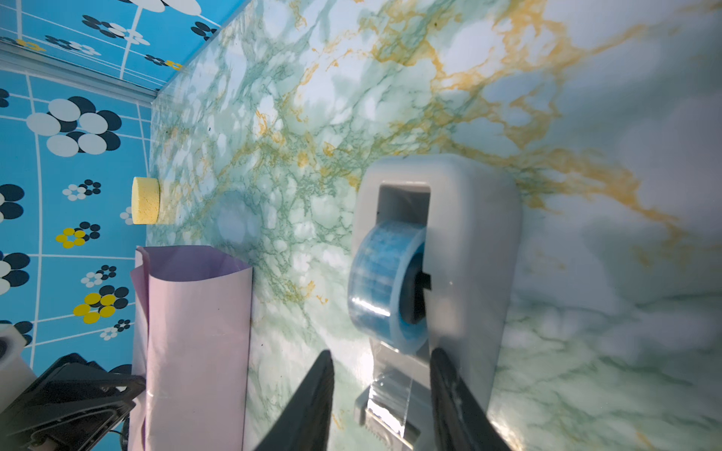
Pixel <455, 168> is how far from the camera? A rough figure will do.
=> 3 in, roughly.
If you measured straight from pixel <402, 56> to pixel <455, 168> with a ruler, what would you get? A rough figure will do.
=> Roughly 4 in.
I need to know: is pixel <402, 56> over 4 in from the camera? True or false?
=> true
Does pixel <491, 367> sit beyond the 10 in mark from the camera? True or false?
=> false
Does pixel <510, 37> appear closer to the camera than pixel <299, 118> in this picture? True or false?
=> true
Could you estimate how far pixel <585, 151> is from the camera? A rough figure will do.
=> It's about 4 in away.
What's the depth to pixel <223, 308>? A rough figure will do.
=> Roughly 9 in from the viewpoint.
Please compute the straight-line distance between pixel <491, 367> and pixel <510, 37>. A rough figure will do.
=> I get 5 in.
